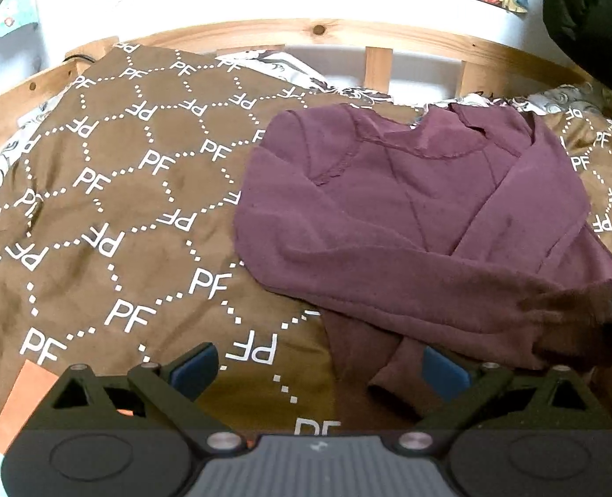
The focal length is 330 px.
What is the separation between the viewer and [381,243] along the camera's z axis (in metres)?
0.264

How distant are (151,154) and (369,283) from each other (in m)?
0.245

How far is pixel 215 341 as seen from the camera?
21.4 cm

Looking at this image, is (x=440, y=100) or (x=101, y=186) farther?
(x=440, y=100)

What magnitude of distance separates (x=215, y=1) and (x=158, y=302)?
0.552 m

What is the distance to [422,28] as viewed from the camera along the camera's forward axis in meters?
0.446

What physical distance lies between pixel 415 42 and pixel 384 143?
0.286 meters

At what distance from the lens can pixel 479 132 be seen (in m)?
0.371

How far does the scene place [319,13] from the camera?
19.03 inches

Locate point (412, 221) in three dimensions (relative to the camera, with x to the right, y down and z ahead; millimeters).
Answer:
(102, -26, 302)

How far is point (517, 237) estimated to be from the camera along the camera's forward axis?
0.925ft

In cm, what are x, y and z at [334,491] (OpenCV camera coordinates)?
(0.4, 4.0, 4.3)

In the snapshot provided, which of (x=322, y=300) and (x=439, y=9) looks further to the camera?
(x=439, y=9)

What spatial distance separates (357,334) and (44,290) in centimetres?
22.7

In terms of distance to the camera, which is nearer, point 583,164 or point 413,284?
point 413,284

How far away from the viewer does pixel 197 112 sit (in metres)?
0.353

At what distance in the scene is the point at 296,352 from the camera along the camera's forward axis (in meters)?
0.213
